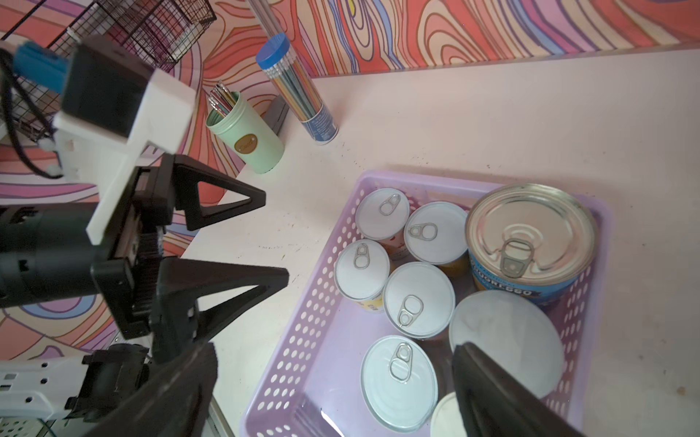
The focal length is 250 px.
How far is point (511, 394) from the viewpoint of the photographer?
6.7cm

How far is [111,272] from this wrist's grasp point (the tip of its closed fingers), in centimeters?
12.5

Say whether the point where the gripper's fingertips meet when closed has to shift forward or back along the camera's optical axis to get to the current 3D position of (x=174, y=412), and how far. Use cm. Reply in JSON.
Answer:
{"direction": "back", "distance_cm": 2.3}

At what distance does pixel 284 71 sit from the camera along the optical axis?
1.466 ft

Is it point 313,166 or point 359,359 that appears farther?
point 313,166

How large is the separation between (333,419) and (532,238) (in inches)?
11.65

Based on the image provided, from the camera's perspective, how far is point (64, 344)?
561 mm

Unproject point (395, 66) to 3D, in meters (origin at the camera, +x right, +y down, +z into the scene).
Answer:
(0.142, -0.352, 0.608)

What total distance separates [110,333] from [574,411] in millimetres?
873

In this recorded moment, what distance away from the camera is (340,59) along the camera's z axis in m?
0.689

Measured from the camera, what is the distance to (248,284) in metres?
0.167

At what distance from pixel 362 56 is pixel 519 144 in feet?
1.483

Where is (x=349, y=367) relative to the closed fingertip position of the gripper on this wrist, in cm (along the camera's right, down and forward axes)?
(1.4, 13.6, 23.2)

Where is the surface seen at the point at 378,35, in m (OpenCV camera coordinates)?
(0.095, -0.395, 0.569)

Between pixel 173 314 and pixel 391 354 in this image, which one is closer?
pixel 173 314

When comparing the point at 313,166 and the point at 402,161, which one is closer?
the point at 402,161

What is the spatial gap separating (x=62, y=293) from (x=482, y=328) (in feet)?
0.995

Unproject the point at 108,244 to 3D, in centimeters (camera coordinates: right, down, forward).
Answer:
(-12.7, 1.4, 13.6)

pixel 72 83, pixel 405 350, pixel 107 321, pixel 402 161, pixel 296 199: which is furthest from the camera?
pixel 107 321

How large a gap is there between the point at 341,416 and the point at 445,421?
0.153m

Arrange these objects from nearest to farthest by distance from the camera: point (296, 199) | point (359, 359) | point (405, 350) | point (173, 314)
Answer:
1. point (173, 314)
2. point (405, 350)
3. point (359, 359)
4. point (296, 199)

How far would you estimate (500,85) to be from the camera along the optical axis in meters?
0.424

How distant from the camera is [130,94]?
0.116 meters

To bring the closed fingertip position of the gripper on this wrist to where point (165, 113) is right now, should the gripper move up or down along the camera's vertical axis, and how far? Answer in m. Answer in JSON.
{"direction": "up", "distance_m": 0.100}

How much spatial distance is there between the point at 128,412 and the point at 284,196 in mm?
512

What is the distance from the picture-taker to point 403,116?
1.651 feet

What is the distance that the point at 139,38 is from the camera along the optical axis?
489mm
